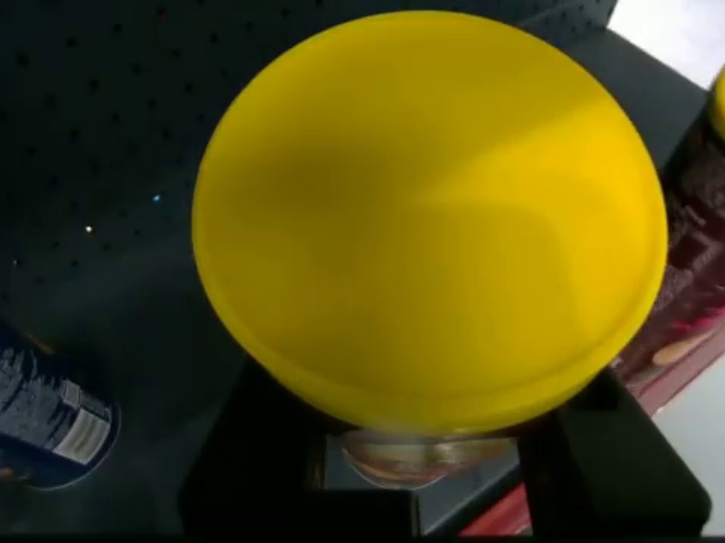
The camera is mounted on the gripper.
Q: Measure how far the yellow lid at pixel column 429, row 211 and the spot at column 296, row 33 are from each other. No need to be exact. Say it as you would aloud.
A: Thirty-three centimetres.
Q: Which sits in front relative to the camera, the spot at column 296, row 33 or the yellow lid at pixel column 429, row 211?
A: The yellow lid at pixel column 429, row 211.
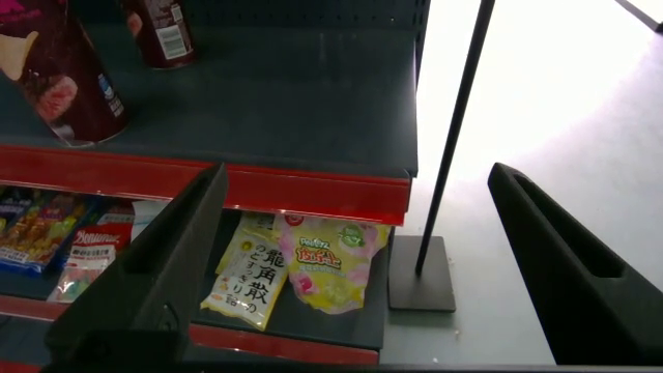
Q: Measure how far the base plate at pixel column 423, row 288 and the spot at column 93, row 171 are from each other. No need to be exact. Say it as you would aloud.
A: One hundred seven centimetres.
Q: Which sits in front relative to the camera, the base plate at pixel column 423, row 288 or the spot at column 350, row 169?
A: The spot at column 350, row 169.
